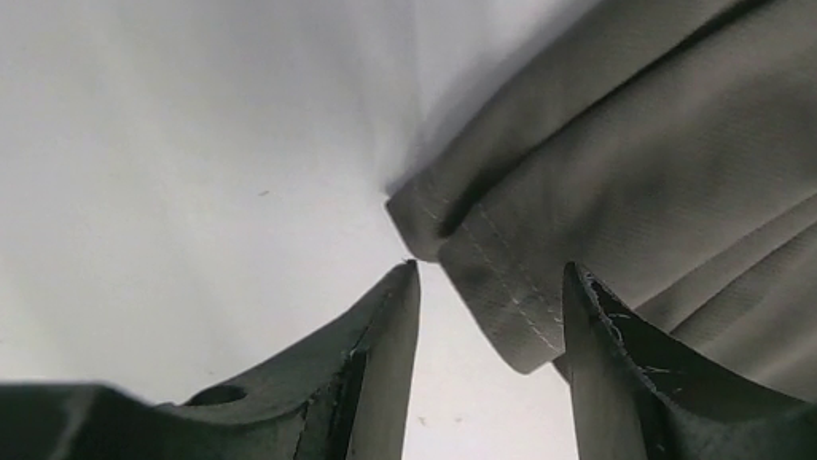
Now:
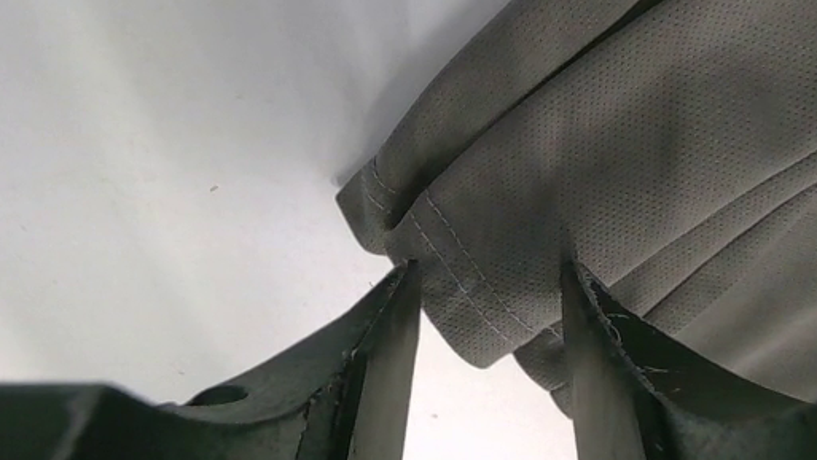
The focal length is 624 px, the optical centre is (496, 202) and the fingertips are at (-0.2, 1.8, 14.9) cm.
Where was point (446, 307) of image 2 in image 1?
[498, 317]
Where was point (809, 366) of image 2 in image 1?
out of view
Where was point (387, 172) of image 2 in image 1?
[442, 183]
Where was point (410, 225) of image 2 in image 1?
[463, 235]
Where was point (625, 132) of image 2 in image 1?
[674, 152]
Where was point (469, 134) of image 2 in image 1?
[524, 149]
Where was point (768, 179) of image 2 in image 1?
[806, 199]
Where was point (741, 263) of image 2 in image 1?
[773, 277]
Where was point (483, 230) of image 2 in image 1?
[535, 242]
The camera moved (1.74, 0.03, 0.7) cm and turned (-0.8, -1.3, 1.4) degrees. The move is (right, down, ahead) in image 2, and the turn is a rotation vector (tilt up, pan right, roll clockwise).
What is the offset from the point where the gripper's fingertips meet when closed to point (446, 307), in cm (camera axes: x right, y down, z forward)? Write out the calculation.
Match in image 1: (498, 317)
Lens distortion: small
Without the rotation = (498, 317) rotated by (0.8, 1.3, -1.4) degrees = (515, 308)
Disparity in x = 515 − 446 = 69 px
Pixels from centre = 515 − 496 = 19 px
Depth = (focal length × move right − pixels from centre × move ahead) / disparity = (624 × 1.74 − 19 × 0.7) / 69 = (1085.76 − 13.3) / 69 = 1072.46 / 69 = 15.5 cm
Right of the camera = (x − centre x) × depth / focal length = (446 − 496) × 15.5 / 624 = -1.2 cm
Down from the camera = (y − centre y) × depth / focal length = (307 − 202) × 15.5 / 624 = 2.6 cm
Offset = (right, down, depth) − fingertips = (-1.2, 2.6, 15.5) − (-0.2, 1.8, 14.9) = (-1.0, 0.8, 0.6) cm
If I closed now, would that point be between the fingertips? maybe
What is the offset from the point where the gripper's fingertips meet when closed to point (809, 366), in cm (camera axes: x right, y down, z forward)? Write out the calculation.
Match in image 1: out of view, so can't triangulate
Depth ≈ 21.5 cm
Right of the camera = (x − centre x) × depth / focal length = (809 − 496) × 21.5 / 624 = 10.8 cm
Down from the camera = (y − centre y) × depth / focal length = (366 − 202) × 21.5 / 624 = 5.7 cm
Offset = (right, down, depth) − fingertips = (10.8, 5.7, 21.5) − (-0.2, 1.8, 14.9) = (11.0, 3.9, 6.6) cm
If I closed now, would that point be between the fingertips? no
